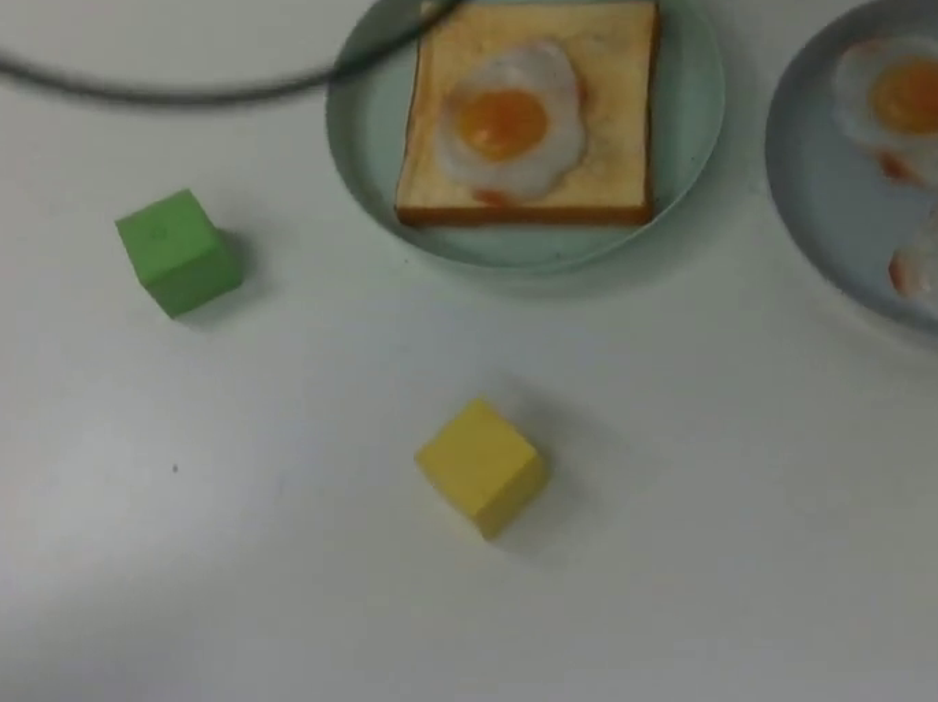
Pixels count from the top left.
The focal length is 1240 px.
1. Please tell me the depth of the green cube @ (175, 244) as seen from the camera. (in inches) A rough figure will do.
~21in
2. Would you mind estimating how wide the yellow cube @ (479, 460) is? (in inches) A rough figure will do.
~2in
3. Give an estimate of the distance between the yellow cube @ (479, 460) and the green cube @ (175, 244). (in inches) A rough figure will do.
~7in
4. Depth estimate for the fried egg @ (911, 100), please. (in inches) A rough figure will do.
~22in
